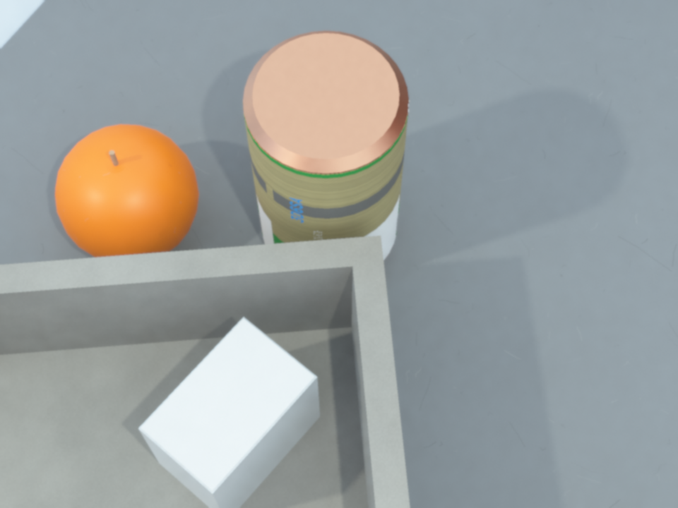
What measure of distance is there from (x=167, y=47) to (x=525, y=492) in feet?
0.960

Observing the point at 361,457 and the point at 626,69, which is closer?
the point at 361,457

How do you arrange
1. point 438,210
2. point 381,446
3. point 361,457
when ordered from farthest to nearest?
1. point 438,210
2. point 361,457
3. point 381,446

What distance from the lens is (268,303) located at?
50.8 centimetres

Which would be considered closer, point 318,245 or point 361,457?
point 318,245

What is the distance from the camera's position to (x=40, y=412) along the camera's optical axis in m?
0.528

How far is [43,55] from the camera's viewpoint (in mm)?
610

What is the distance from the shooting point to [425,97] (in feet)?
1.964

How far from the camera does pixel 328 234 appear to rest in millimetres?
498

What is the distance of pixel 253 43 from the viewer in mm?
613

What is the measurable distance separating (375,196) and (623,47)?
0.205 m

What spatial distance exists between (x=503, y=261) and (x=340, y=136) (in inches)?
5.72

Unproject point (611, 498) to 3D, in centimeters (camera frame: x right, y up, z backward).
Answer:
(12.1, -10.8, -51.4)

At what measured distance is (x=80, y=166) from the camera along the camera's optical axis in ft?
1.699

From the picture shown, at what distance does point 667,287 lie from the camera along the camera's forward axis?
0.555 meters

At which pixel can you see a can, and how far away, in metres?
(327, 139), 0.449 metres

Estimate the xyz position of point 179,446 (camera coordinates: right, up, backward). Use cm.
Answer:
(-6.3, -7.6, -46.0)

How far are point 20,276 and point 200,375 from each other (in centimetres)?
8.5
